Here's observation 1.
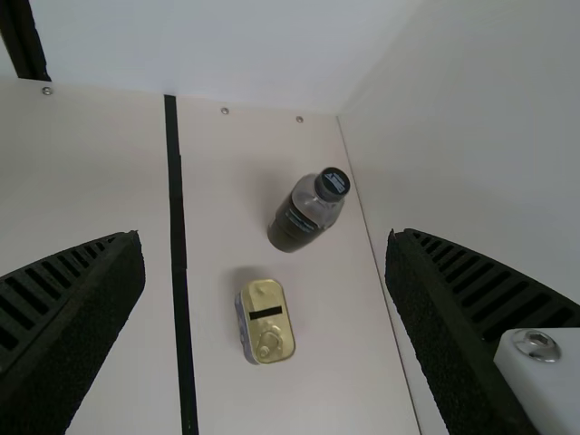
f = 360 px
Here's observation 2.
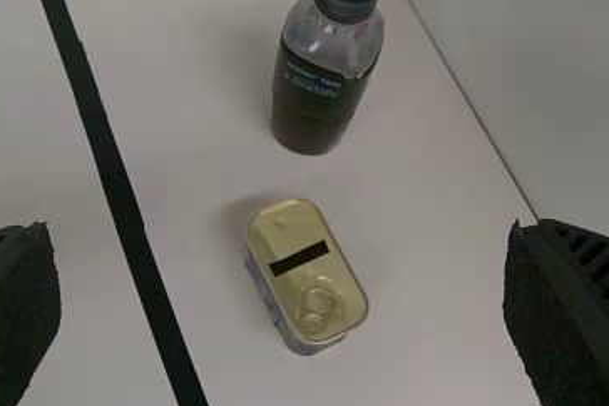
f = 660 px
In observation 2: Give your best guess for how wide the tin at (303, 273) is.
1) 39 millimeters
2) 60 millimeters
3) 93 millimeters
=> 2
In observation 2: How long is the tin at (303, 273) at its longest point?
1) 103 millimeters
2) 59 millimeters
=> 1
